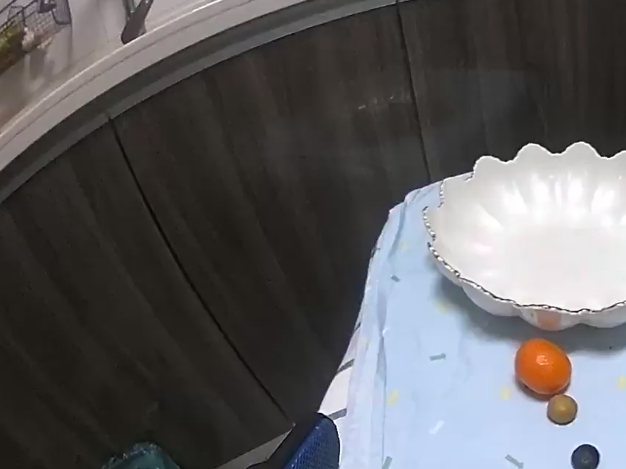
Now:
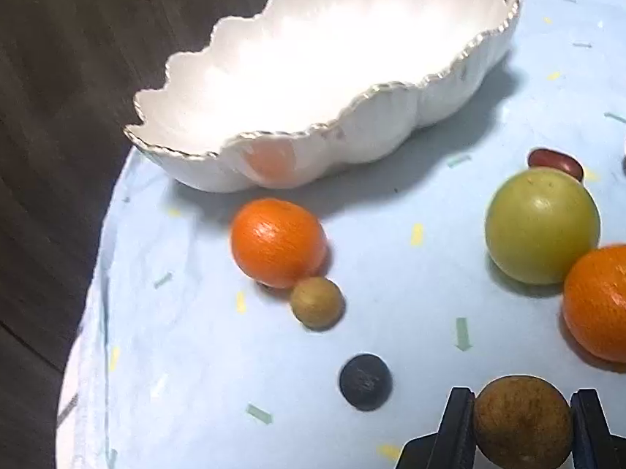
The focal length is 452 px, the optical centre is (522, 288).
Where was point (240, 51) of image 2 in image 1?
[498, 193]
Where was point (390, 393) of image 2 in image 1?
[597, 467]
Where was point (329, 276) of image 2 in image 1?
[568, 393]
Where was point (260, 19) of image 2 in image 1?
[512, 165]
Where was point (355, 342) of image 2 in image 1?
[580, 434]
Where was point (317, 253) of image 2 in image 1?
[567, 380]
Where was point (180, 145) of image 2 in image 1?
[456, 262]
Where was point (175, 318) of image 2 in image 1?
[451, 387]
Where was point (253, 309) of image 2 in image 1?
[514, 399]
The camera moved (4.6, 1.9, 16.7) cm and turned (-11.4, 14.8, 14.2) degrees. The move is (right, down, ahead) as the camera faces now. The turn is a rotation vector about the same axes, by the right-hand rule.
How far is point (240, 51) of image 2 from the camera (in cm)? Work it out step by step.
In image 1: (498, 193)
Lens distortion: too large to triangulate
Depth by eye ≈ 29.4 cm
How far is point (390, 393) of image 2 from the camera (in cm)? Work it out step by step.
In image 1: (597, 467)
Lens distortion: too large to triangulate
Depth by eye ≈ 16.6 cm
